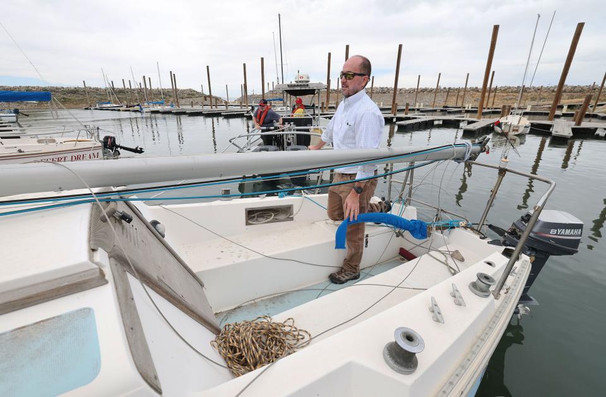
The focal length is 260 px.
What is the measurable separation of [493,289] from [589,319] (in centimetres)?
266

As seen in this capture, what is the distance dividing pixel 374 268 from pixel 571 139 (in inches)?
855

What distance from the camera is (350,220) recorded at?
7.86ft

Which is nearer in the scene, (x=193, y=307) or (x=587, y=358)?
(x=193, y=307)

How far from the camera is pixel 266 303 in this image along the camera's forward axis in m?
2.57

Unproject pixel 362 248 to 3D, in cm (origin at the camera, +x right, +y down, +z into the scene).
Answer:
(63, 53, 277)

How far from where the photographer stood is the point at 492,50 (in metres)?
18.3

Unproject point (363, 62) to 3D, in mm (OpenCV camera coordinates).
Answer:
(507, -1130, 2172)

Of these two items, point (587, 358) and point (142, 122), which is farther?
point (142, 122)

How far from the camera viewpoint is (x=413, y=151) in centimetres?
185

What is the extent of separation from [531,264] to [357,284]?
1.59m

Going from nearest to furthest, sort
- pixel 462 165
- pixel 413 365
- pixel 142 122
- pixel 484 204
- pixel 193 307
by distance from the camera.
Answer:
pixel 413 365
pixel 193 307
pixel 484 204
pixel 462 165
pixel 142 122

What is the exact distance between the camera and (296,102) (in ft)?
29.8

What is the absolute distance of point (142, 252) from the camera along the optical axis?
1.45 metres

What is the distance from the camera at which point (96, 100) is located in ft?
199

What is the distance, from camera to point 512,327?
308cm

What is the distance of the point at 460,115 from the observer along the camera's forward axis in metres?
32.6

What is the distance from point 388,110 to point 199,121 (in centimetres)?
2633

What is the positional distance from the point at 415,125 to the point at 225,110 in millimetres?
29254

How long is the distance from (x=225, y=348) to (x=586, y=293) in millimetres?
4972

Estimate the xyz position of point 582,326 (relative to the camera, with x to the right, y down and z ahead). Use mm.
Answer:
(3347, 1536, 3127)

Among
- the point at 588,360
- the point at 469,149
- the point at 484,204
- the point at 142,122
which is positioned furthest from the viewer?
the point at 142,122
